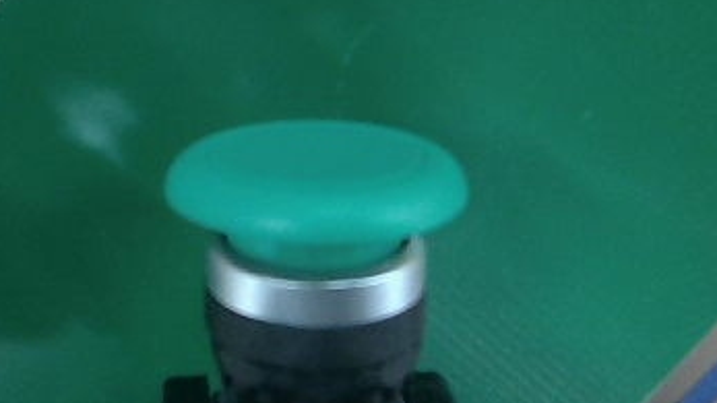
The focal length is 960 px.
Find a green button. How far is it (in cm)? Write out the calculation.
Position in the image: (325, 199)
Endpoints: (168, 197), (465, 197)
Size in pixels = 465 − 168 = 297 px
True size ≈ 4.0 cm
Distance from the camera = focal length × true size / size in pixels = 960 × 4.0 / 297 = 12.9 cm
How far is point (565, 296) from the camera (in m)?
0.185
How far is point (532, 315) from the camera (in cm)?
18.4
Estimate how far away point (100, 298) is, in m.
0.166
